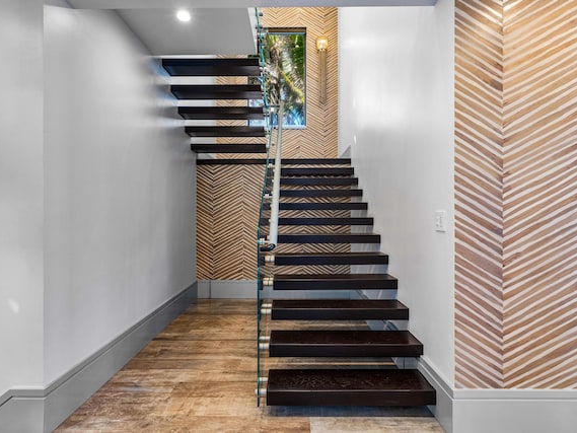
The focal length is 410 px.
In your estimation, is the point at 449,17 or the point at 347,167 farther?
the point at 347,167

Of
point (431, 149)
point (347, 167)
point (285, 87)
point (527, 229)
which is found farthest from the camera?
point (285, 87)

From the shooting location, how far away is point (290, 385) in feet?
9.05

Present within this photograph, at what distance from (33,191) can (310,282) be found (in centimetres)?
214

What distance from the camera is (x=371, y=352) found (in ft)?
9.68

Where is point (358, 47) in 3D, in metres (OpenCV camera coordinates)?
(0.97, -2.35, 5.65)

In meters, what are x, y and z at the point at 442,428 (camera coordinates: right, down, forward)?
(0.96, 1.31, 2.53)

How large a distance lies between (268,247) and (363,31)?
3670 millimetres

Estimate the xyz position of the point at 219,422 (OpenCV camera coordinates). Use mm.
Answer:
(-436, 1302, 2574)

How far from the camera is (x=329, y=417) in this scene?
2.68 m

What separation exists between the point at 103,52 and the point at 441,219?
289cm

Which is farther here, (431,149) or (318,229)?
(318,229)

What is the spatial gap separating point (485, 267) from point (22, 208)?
2.79 metres

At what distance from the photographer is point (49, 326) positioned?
2516mm

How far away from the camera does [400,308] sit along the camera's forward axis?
3305mm

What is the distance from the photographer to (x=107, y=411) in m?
2.75

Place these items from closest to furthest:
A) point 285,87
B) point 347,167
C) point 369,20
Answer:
point 369,20, point 347,167, point 285,87

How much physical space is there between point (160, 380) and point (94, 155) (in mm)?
1837

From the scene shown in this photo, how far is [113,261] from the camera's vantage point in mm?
3428

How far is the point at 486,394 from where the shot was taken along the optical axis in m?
2.40

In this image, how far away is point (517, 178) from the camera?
7.83 ft

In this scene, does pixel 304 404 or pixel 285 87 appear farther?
pixel 285 87

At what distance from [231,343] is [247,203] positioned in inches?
113
